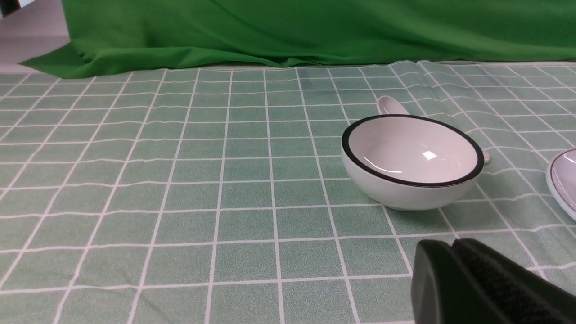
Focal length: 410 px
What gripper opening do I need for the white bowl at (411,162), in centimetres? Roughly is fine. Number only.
10
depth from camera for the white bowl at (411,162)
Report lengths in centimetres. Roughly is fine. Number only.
37
